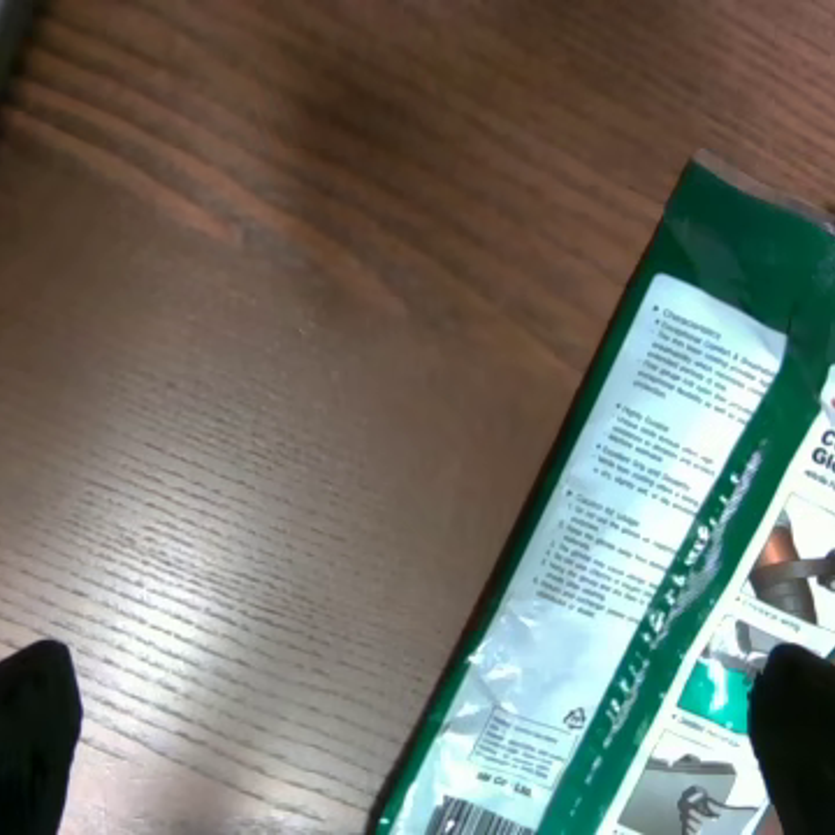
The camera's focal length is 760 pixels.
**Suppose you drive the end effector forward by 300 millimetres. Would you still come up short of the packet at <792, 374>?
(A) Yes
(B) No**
(B) No

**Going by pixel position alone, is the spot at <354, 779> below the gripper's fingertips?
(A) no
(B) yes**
(B) yes

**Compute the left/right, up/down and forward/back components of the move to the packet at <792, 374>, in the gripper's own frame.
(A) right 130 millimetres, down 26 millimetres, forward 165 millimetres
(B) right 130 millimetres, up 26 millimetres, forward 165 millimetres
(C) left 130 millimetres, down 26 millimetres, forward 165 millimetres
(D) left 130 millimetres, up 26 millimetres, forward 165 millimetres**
(A) right 130 millimetres, down 26 millimetres, forward 165 millimetres

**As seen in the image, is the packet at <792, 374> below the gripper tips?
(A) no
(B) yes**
(A) no

